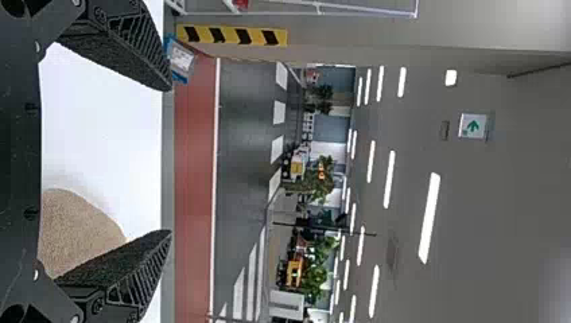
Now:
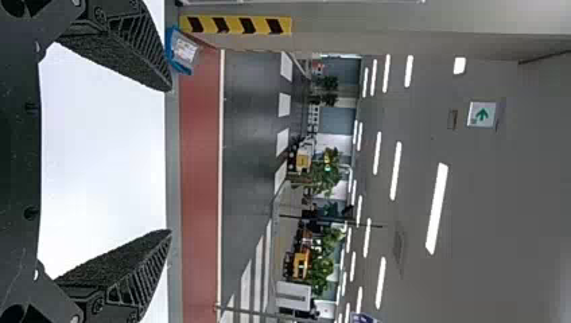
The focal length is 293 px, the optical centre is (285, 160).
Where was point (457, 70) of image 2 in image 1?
[448, 82]
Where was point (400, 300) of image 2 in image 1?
[393, 309]
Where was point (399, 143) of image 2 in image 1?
[392, 152]
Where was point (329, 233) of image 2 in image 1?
[323, 241]
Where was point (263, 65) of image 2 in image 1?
[258, 74]
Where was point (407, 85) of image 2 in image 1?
[400, 95]
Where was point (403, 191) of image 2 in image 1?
[396, 199]
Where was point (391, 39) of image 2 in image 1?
[385, 53]
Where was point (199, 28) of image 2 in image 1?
[196, 38]
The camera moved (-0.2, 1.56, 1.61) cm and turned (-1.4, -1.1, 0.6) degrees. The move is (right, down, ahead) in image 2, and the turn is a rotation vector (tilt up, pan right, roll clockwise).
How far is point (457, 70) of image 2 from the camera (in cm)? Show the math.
Match in image 1: (448, 82)
Lens distortion: small
With the camera's turn undone = (448, 82) rotated by (1.4, 1.1, -0.6) degrees = (456, 72)
Parallax in y = 72 - 70 = 2 px, too small to triangulate
Depth by eye ~ 366.2 cm
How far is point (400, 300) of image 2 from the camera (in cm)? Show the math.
Match in image 1: (393, 309)
Lens distortion: small
With the camera's turn undone = (393, 309) rotated by (1.4, 1.1, -0.6) degrees = (400, 300)
Parallax in x = 400 - 400 = 0 px, too small to triangulate
Depth by eye ~ 523.9 cm
